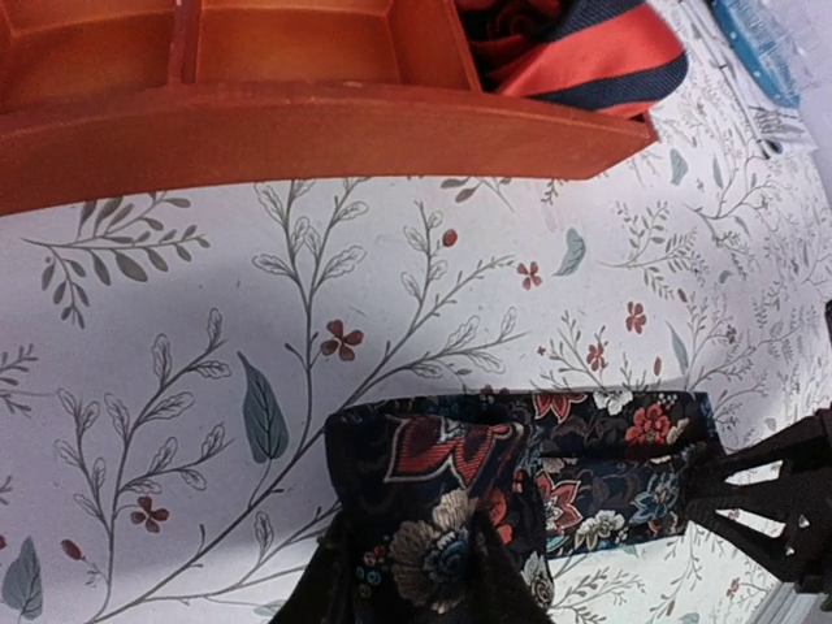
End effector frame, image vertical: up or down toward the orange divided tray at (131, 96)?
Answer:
up
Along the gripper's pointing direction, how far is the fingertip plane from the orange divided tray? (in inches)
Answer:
1.4
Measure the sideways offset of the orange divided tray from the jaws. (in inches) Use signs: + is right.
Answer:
-2.7
